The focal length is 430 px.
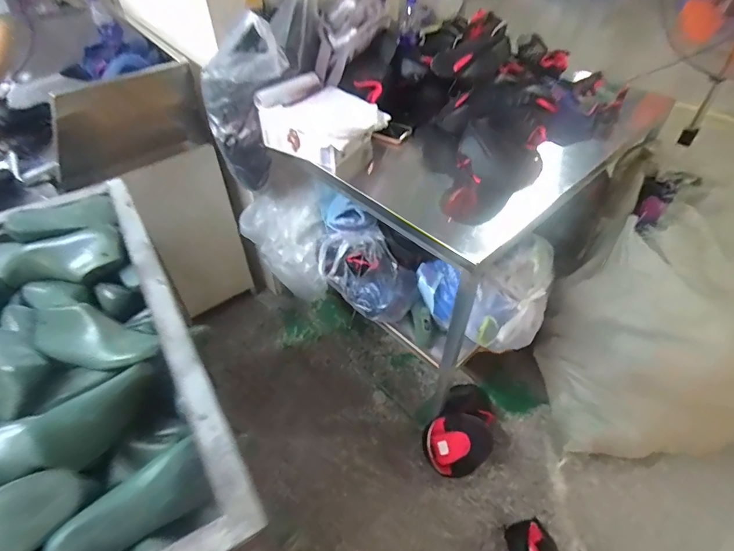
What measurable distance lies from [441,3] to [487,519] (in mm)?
1763

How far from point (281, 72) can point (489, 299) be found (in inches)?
28.58

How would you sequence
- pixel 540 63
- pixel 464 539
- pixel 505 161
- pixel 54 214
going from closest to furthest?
pixel 54 214, pixel 505 161, pixel 464 539, pixel 540 63

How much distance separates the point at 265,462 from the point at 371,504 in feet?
1.10

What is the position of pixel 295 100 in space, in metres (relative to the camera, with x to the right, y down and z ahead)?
(-0.173, -0.425, 1.047)

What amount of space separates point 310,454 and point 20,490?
90.7cm

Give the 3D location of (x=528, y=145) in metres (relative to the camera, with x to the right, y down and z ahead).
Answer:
(0.391, -0.314, 1.038)

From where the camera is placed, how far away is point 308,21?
1.09m

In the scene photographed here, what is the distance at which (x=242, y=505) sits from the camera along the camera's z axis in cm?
48.7

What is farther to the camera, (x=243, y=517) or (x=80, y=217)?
(x=80, y=217)

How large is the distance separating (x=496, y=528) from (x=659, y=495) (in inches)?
20.46

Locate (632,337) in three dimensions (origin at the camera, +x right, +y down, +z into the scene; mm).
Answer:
(735, 173, 1189)

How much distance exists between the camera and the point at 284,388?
1.44m

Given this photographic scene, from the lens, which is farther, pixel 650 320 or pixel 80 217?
pixel 650 320

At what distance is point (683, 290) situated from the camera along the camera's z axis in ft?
3.68

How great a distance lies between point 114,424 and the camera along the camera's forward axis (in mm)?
609

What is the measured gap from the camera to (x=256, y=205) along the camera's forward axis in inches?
52.20

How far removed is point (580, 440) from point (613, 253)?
535 millimetres

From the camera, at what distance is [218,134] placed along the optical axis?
1.10 meters

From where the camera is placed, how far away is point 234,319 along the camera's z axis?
1659 mm

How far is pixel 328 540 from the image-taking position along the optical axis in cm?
116.0

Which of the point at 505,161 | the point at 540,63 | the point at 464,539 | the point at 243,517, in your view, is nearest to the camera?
the point at 243,517

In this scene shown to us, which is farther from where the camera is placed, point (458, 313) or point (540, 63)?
point (540, 63)
